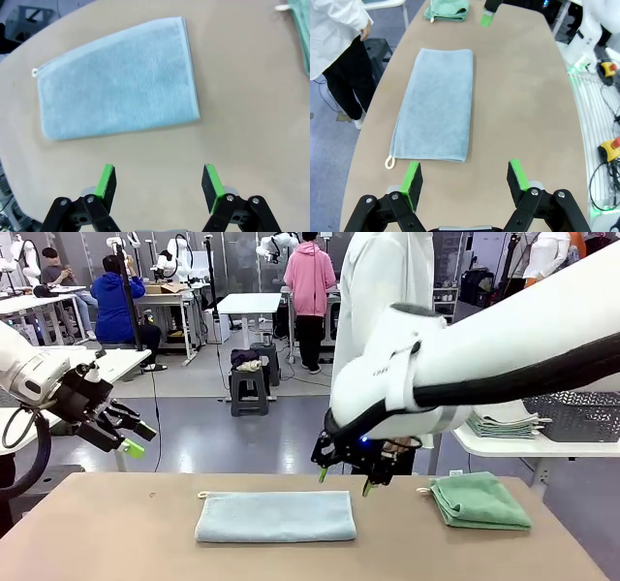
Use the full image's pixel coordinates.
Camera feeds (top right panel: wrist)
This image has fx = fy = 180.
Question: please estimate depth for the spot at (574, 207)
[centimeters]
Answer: 7.6 centimeters

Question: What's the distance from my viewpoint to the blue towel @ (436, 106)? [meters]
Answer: 0.433 meters

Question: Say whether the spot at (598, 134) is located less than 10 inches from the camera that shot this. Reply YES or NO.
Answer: NO

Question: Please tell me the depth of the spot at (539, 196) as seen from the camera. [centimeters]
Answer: 9.1 centimeters

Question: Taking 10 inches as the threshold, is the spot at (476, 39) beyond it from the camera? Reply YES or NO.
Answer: YES

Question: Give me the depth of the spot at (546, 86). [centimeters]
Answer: 49.4 centimeters

